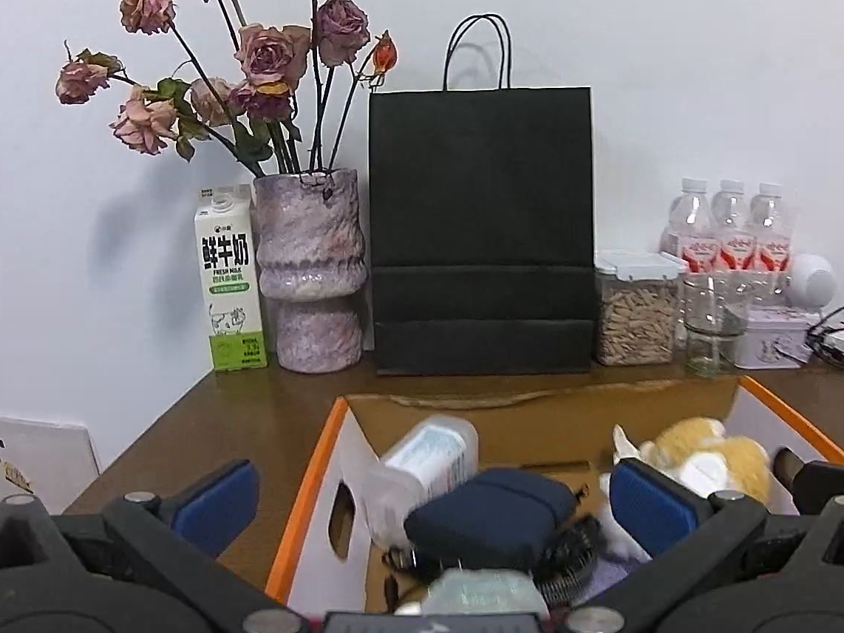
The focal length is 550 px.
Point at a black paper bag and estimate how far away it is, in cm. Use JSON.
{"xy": [482, 232], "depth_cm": 61.1}
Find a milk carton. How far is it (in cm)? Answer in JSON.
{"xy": [228, 281], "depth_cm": 65.5}
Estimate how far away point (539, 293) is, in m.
0.619
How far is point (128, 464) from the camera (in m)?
0.448
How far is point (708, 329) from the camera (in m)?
0.606
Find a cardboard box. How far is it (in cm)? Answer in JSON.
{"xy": [322, 461], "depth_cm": 32.2}
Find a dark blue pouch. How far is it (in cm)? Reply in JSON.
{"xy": [491, 516], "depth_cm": 28.3}
